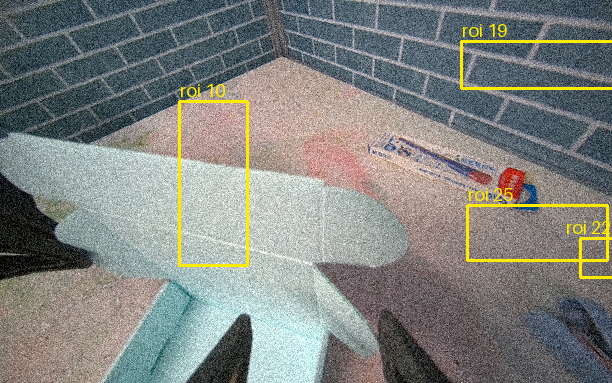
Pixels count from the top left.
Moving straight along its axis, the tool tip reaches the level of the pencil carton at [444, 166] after 0.211m.
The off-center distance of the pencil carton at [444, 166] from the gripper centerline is 0.179m to the right.
